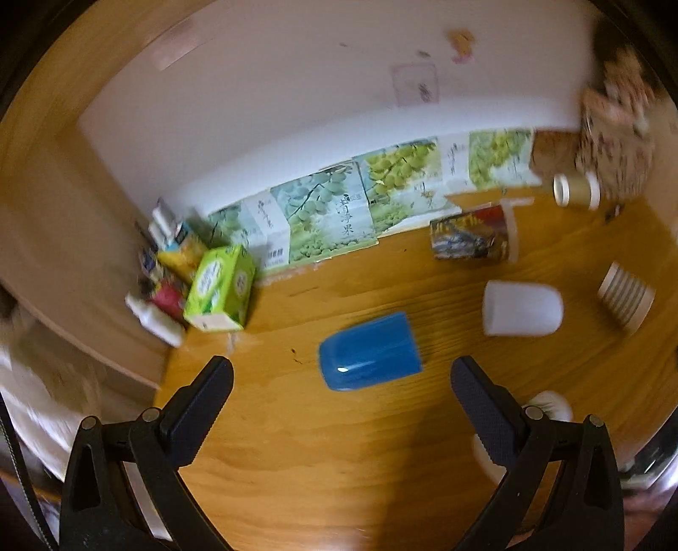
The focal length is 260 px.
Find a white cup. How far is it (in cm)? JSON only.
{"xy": [523, 308], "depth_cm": 21.6}
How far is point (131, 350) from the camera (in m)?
0.321
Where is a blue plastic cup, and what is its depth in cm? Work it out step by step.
Pixel: (370, 357)
Opposite edges: (320, 369), (415, 340)
Span in pixels = √((415 - 320)² + (369 - 340)²) = 99 px
Physical span ≈ 9.9 cm
Depth = focal length · physical span / span in pixels = 260 · 9.9 / 99 = 26.0 cm
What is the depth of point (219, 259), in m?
0.393
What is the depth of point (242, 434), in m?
0.280
